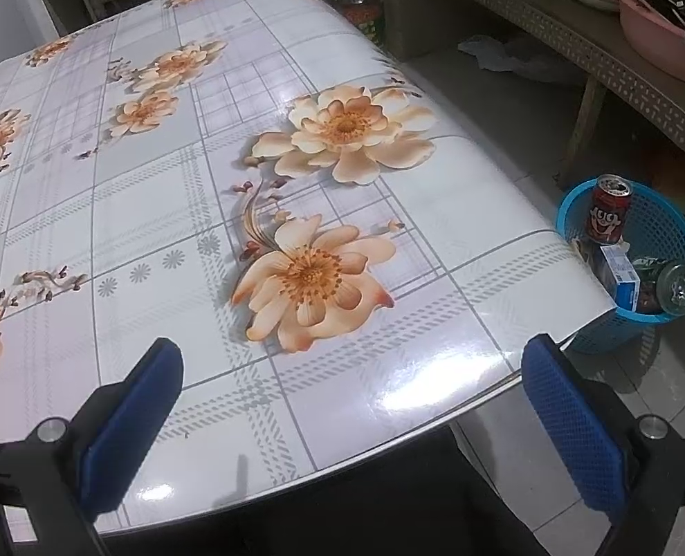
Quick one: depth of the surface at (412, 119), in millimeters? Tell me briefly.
The surface at (412, 119) lies at roughly 287 mm from the camera.
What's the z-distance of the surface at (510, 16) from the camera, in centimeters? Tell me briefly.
The camera is separated from the surface at (510, 16) by 67.7 cm.
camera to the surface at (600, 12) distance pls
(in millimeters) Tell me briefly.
The surface at (600, 12) lies at roughly 572 mm from the camera.
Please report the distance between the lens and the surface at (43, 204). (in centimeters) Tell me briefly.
Looking through the camera, the surface at (43, 204) is about 29.6 cm away.
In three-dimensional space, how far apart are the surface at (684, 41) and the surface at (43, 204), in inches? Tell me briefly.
The 3D distance between the surface at (684, 41) and the surface at (43, 204) comes to 31.5 in.
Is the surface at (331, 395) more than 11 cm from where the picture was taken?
Yep
